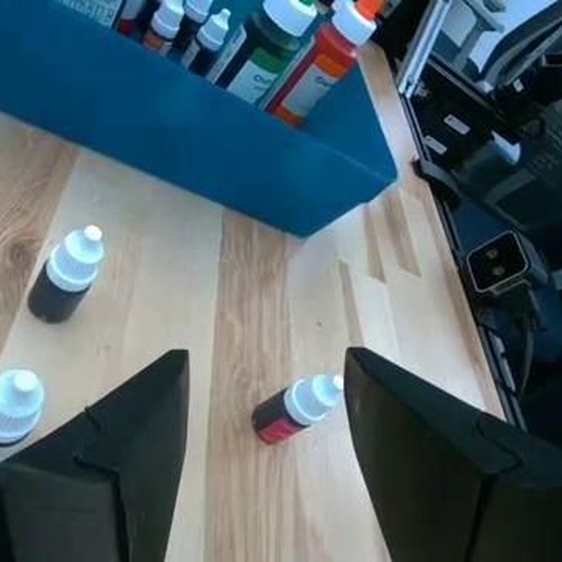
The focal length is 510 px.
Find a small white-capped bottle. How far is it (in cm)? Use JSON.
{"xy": [71, 270], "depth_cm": 18.3}
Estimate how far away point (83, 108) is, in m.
0.249
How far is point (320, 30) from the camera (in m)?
0.330
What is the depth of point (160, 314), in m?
0.238
